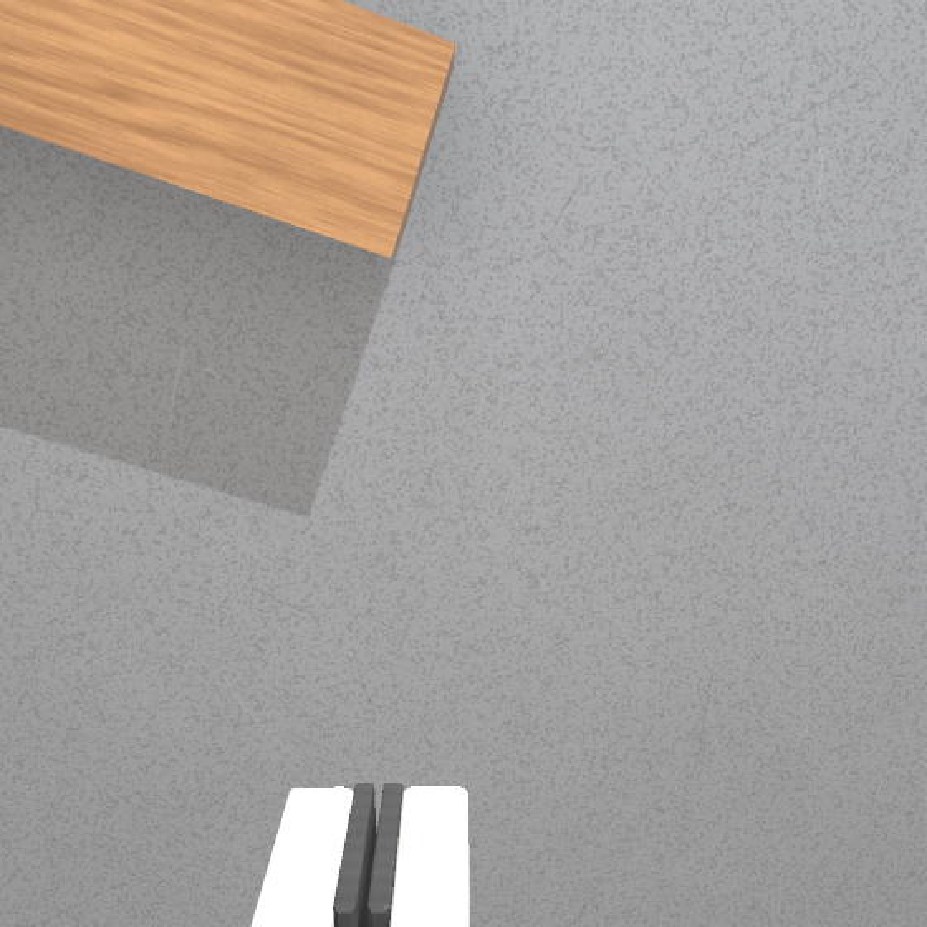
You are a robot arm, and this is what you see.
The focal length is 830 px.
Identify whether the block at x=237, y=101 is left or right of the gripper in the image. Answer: left
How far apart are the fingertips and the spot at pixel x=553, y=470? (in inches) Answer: 6.3 inches
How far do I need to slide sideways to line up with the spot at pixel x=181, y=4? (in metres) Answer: left 0.050 metres
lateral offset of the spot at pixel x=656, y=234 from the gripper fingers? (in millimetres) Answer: right 63 millimetres
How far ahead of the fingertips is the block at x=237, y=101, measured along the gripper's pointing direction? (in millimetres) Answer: 117 millimetres
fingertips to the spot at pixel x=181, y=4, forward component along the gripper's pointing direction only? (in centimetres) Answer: 11.7 centimetres
